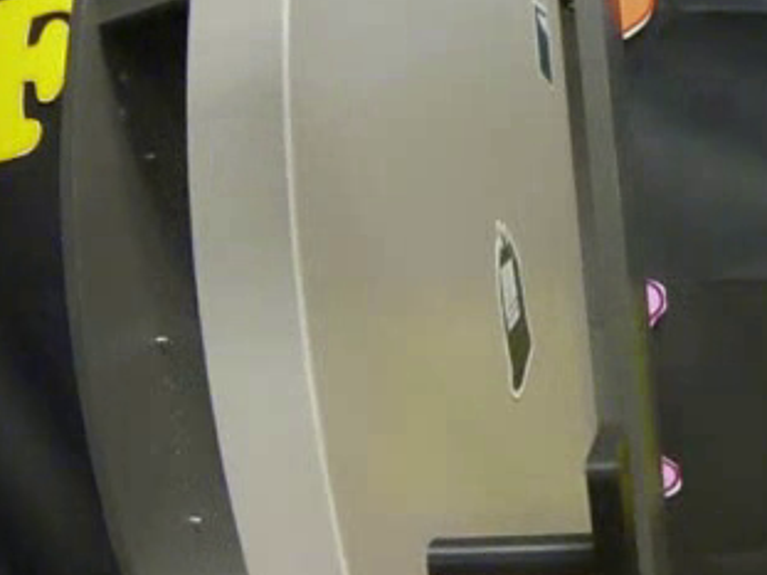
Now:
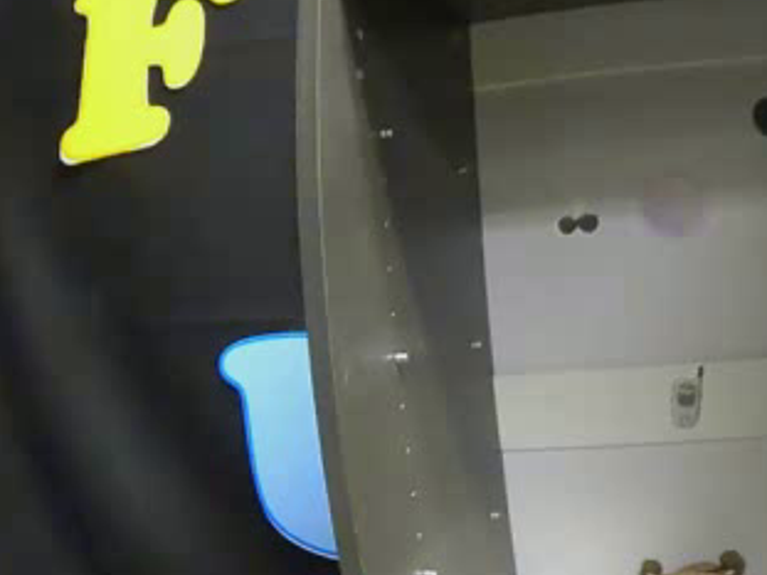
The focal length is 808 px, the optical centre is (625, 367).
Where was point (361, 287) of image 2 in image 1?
[120, 287]
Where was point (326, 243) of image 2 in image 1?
[80, 255]
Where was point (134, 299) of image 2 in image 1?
[13, 290]
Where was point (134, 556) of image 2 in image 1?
[17, 520]
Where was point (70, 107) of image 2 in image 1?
out of view
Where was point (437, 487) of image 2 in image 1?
[202, 445]
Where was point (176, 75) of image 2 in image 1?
[46, 89]
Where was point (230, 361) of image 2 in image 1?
hidden
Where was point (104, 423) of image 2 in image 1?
out of view
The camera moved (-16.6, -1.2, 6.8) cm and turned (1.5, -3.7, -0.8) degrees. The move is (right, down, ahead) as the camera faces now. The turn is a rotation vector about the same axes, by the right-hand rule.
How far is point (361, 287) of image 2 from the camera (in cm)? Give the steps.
Same point in image 1: (120, 287)
Lens distortion: too large to triangulate
Depth by eye ≈ 43.5 cm
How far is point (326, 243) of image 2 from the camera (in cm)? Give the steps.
Same point in image 1: (80, 255)
Lens distortion: too large to triangulate
Depth by eye ≈ 39.7 cm
